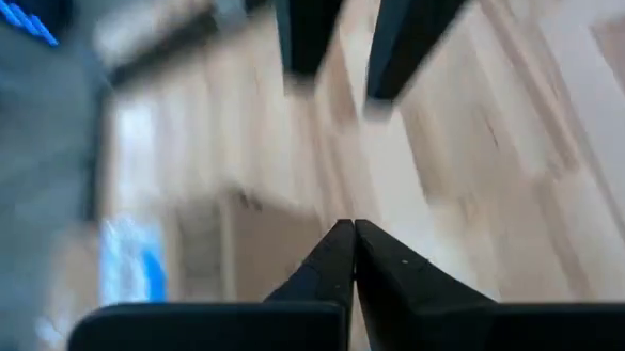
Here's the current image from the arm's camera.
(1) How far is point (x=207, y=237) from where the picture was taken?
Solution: Approximately 24.2 cm.
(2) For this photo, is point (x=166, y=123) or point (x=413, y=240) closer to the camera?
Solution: Point (x=413, y=240).
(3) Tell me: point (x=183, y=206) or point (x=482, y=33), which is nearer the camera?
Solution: Point (x=183, y=206).
